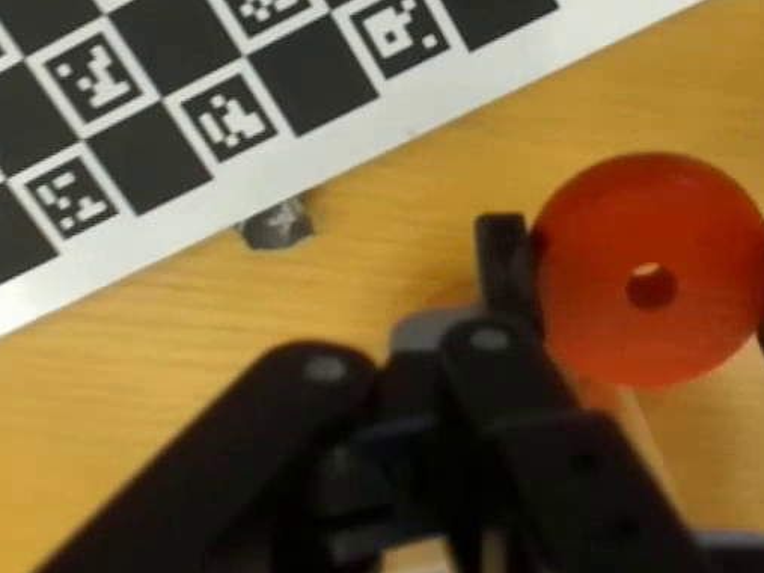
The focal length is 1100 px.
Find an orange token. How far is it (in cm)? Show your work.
Position in the image: (650, 229)
Edges: (647, 154), (661, 387)
Size in pixels = sqrt((661 - 647)**2 + (387 - 154)**2) = 233 px
True size ~ 3.4 cm
Distance from the camera = focal length * true size / size in pixels = 1100 * 3.4 / 233 = 16.1 cm
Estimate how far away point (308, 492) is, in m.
0.11
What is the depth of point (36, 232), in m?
0.24
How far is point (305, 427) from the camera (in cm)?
10.8
